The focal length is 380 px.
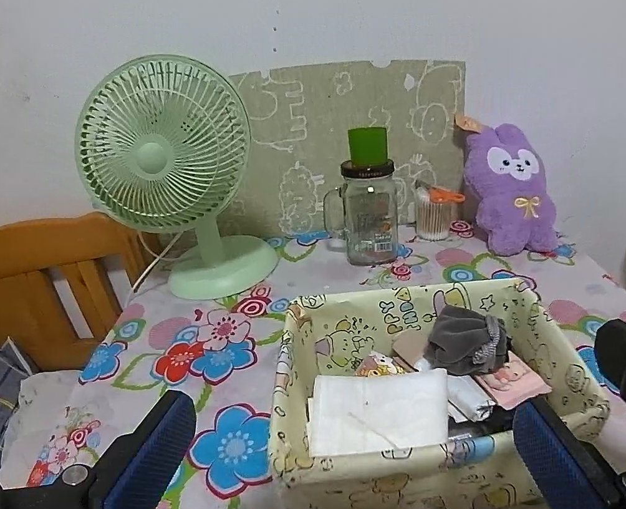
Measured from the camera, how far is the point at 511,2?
1.551 feet

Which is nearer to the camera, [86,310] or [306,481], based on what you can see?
[306,481]

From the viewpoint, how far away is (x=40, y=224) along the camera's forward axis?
2.038ft

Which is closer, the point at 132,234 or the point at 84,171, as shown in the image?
the point at 84,171

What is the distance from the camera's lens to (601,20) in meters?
0.457

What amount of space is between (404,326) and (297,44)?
1.506 ft

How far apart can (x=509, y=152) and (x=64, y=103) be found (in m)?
0.761

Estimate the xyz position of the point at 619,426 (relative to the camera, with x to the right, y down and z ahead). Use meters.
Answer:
(0.259, 0.143, 0.224)

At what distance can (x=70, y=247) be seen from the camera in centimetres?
64.0

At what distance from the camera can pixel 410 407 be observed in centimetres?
21.4

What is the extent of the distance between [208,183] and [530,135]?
0.538m

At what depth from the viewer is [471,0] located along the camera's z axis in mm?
480

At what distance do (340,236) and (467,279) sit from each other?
0.230m

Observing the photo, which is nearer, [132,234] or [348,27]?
[348,27]

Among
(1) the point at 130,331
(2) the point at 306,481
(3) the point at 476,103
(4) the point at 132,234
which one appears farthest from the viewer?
(4) the point at 132,234

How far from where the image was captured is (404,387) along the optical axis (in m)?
0.225

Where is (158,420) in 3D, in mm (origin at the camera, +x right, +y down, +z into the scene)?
(-43, 43, 91)

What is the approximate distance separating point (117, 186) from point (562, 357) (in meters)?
0.454

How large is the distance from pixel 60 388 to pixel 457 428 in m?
0.578

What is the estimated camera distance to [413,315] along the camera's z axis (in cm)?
29.5

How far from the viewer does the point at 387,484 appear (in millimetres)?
167

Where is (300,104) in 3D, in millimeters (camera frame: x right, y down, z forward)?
(-24, -236, 574)

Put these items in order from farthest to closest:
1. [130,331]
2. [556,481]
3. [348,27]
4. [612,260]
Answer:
[612,260], [348,27], [130,331], [556,481]
